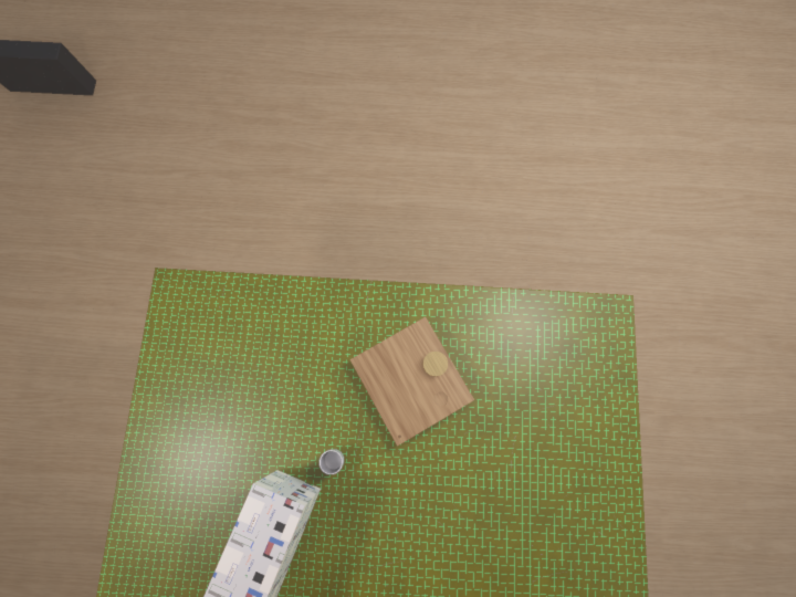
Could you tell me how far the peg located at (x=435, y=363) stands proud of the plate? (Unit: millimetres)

about 10 mm

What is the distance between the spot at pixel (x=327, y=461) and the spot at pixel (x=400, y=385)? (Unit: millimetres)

about 193 mm

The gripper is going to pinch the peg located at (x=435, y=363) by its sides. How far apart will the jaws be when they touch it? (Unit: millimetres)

about 46 mm

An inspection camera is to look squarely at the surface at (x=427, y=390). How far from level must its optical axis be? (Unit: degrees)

about 90°

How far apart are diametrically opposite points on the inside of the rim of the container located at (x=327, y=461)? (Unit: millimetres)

about 38 mm

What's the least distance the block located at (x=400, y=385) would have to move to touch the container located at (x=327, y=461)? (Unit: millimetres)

about 94 mm

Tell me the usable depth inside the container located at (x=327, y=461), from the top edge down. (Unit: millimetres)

about 39 mm

